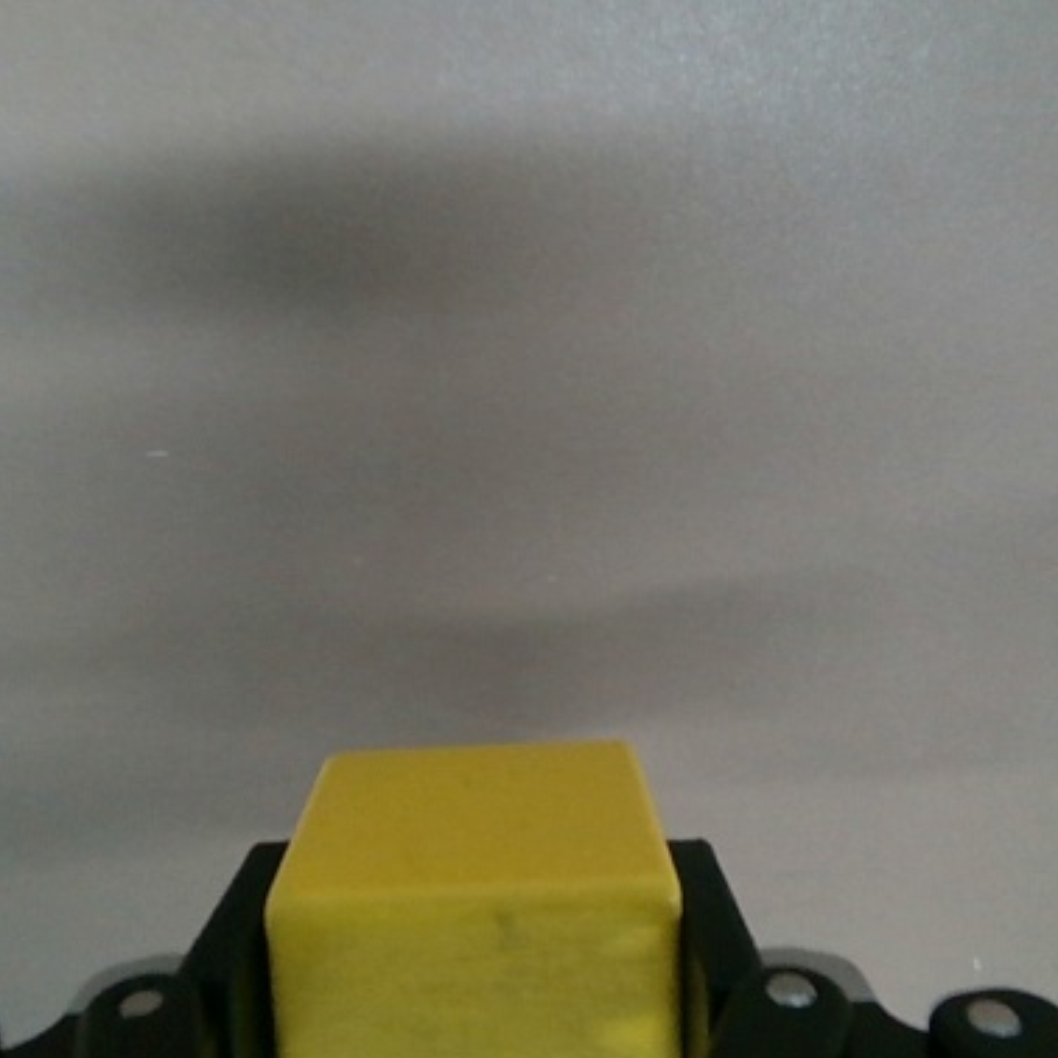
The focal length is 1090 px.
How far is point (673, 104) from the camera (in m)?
0.205
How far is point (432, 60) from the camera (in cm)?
20.2
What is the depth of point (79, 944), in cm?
26.2
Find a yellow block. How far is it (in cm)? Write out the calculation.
Pixel: (468, 944)
Edge pixels: (270, 958), (679, 951)
Size in pixels = √((679 − 270)² + (958 − 951)²) = 409 px
Real size ≈ 4.8 cm
Depth = focal length × real size ÷ size in pixels = 1090 × 4.8 ÷ 409 = 12.8 cm
